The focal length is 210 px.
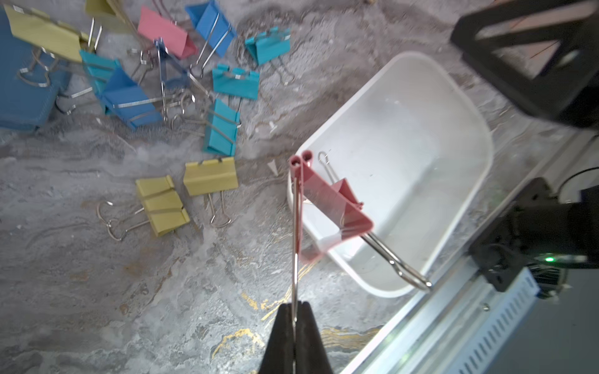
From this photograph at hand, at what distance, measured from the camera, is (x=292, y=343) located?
69 mm

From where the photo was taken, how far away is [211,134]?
8.41 inches

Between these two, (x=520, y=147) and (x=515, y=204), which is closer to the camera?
(x=515, y=204)

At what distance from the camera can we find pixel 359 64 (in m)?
0.30

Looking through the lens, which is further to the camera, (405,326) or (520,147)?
(520,147)

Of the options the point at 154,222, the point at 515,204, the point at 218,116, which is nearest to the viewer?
the point at 154,222

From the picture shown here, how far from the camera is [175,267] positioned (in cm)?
20.8

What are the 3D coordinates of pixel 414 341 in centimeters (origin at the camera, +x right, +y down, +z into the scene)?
(14.5, 17.0, 25.2)

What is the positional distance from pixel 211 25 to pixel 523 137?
1.672 feet

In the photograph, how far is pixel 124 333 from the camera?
0.19m

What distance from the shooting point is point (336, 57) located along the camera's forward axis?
11.58 inches

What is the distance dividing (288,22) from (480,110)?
1.098ft

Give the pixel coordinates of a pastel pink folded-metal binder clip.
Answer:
[334,207]

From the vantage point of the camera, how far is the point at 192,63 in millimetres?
245

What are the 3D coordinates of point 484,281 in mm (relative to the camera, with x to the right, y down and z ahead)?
(264, 117, 290)

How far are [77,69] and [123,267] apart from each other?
0.20 meters

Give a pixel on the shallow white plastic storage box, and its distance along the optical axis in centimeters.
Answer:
(421, 145), 30.2 centimeters

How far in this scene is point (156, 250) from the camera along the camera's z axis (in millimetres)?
207

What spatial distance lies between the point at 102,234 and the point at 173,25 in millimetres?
206
